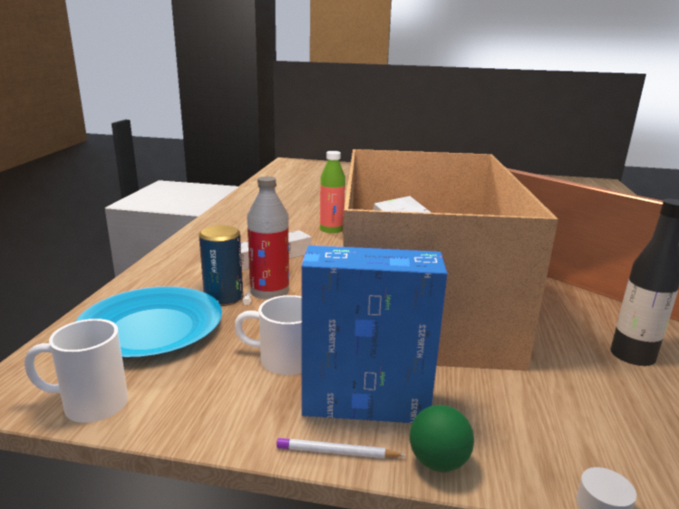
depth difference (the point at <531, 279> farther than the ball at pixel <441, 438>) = 6.1 inches
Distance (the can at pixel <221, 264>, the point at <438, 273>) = 16.3 inches
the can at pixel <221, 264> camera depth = 33.3 inches
